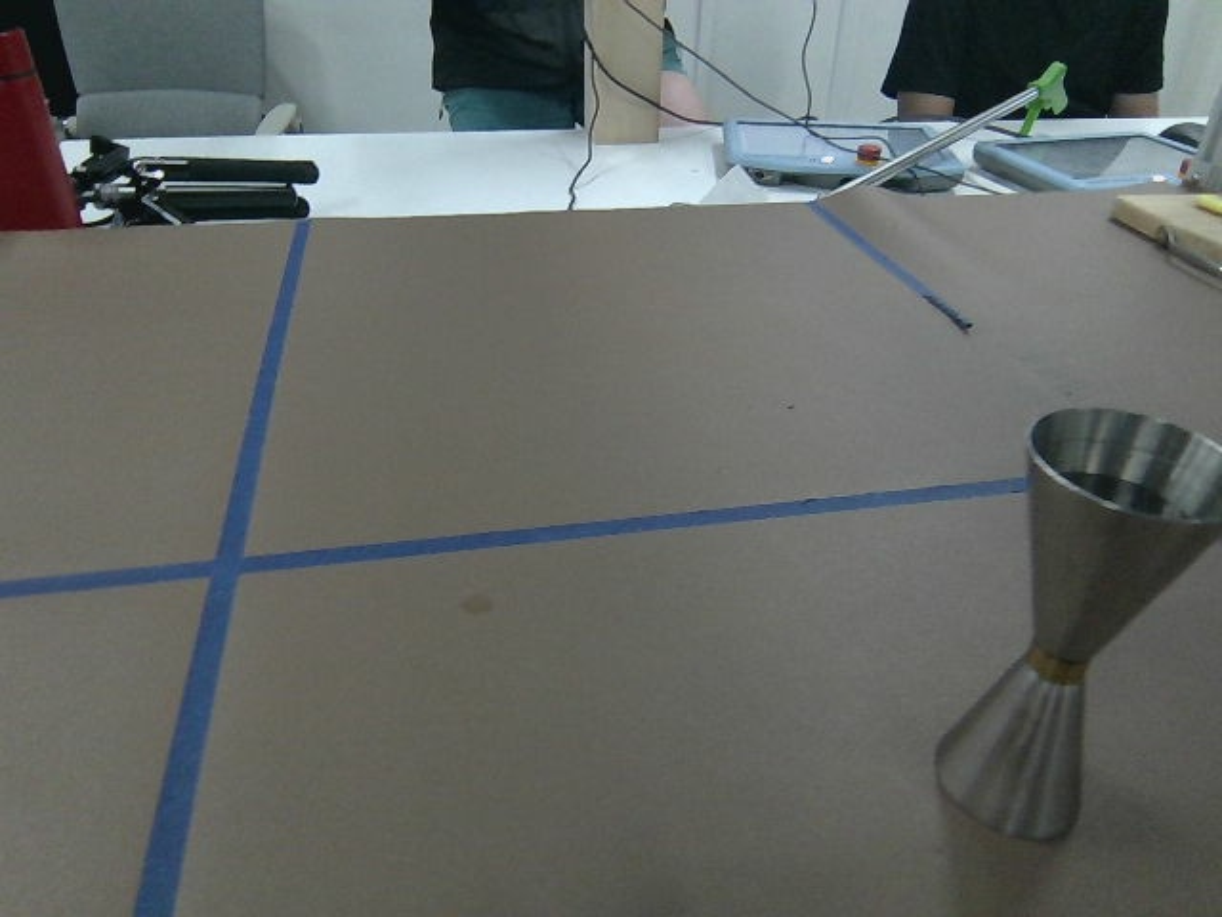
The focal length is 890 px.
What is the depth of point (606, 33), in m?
1.196
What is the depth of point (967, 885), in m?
0.241
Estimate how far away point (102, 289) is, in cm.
54.8
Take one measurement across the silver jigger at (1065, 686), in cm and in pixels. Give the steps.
Physical span ≈ 12.2 cm
Opposite edges: (1022, 835), (1145, 417)
Span in pixels = √((1145 − 1022)² + (835 − 417)²) = 436 px
